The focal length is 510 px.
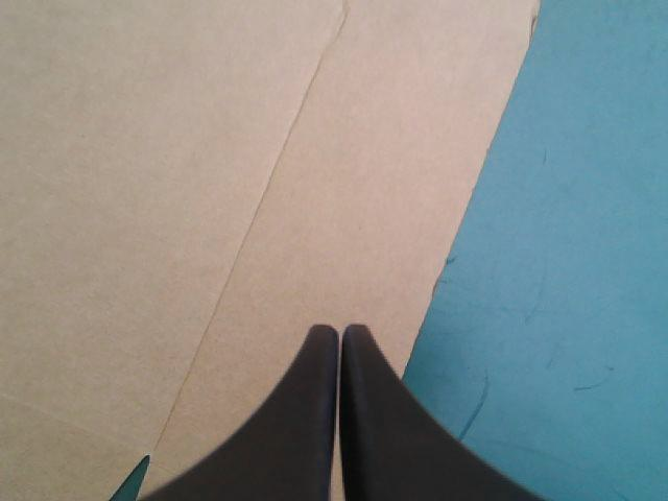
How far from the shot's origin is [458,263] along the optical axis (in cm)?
25.4

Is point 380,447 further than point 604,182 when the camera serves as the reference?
No

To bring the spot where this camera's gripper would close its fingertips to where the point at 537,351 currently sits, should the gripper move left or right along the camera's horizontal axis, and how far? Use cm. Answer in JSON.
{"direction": "right", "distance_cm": 9.5}

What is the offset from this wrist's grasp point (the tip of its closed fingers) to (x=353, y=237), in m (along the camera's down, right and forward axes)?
(-0.027, 0.009, 0.136)

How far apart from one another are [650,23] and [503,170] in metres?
0.108

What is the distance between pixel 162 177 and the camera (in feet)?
0.878

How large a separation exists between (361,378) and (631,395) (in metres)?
0.205

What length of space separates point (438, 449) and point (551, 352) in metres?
0.197

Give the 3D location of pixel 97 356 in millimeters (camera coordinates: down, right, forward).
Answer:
(64, -116, 256)

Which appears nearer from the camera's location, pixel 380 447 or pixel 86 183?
pixel 380 447

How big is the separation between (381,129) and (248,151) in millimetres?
69

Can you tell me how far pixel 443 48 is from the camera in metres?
0.270

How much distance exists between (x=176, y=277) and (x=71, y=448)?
0.095m

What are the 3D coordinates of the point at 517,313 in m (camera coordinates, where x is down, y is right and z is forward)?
(0.042, 0.088, 0.248)

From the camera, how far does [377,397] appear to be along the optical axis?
86 millimetres

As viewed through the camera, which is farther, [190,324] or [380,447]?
[190,324]

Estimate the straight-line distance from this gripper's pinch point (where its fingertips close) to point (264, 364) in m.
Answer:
0.139

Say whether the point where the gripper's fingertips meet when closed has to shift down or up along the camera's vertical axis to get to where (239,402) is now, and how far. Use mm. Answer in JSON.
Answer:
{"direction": "down", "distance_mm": 53}

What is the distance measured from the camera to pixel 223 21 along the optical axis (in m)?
0.278

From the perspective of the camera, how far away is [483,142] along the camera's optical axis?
0.261m

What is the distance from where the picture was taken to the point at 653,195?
0.252 m

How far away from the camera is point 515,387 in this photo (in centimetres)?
24.4

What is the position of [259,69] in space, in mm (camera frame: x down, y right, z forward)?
(-83, -39, 274)

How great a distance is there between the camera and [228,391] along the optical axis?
0.251 m

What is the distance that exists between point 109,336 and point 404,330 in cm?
14.6
